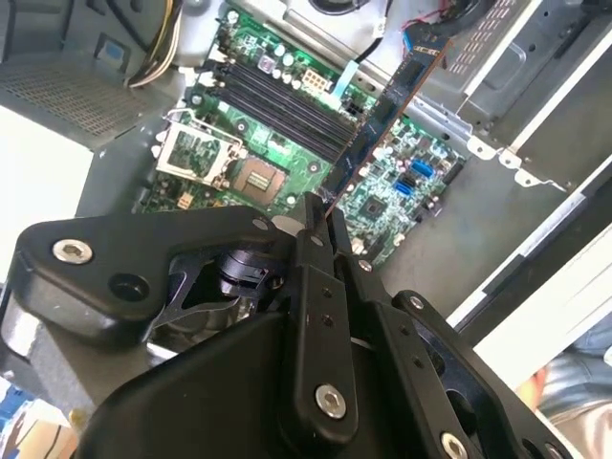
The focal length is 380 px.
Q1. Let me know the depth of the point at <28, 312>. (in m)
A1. The point at <28, 312> sits about 0.066 m away.

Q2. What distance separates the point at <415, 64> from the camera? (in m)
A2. About 0.140 m.

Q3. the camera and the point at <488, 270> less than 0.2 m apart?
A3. No

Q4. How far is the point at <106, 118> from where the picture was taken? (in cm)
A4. Estimated at 24.0 cm.

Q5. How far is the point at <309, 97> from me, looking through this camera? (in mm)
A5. About 318 mm.

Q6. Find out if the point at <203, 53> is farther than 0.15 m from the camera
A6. Yes

